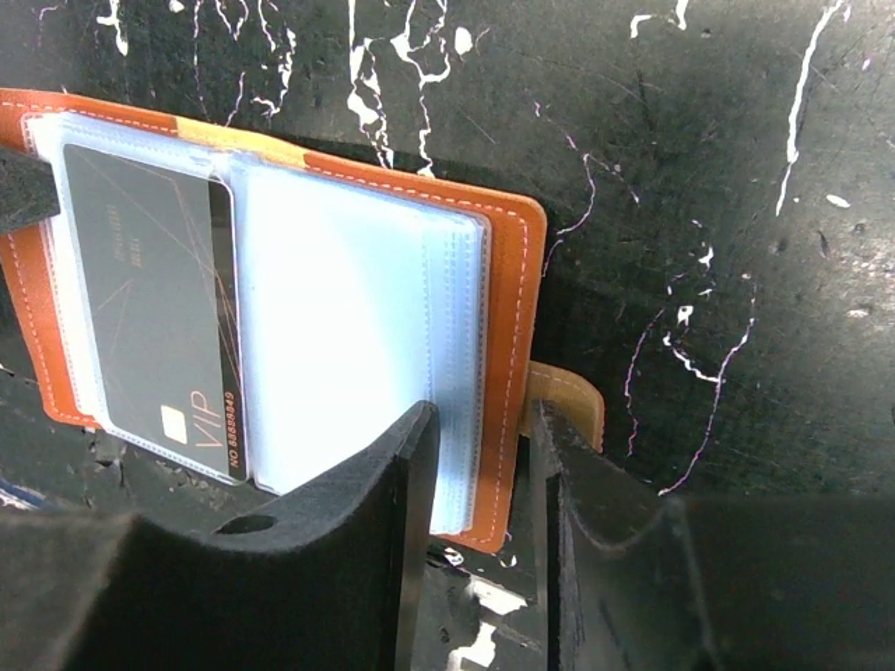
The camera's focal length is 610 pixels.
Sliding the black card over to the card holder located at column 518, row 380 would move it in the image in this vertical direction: down.
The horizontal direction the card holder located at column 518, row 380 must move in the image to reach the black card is left.
